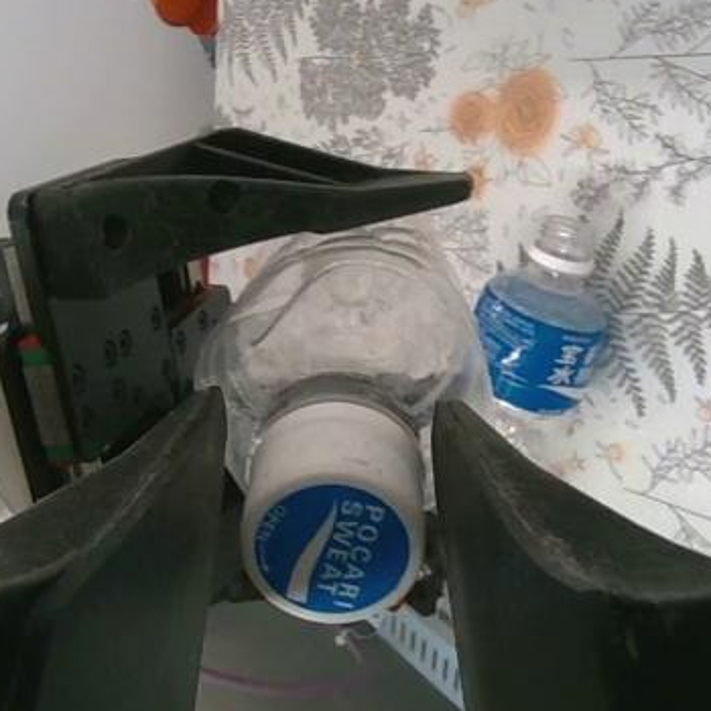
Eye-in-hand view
Query: From the tips of the fingers, how far is it to the blue label seen at (330, 545)? Use cm. Roughly is fine.
Result: 3
Query: Is the white cap seen at (336, 474) inside 4 centimeters of the manipulator's finger tips? Answer yes or no.
Result: Yes
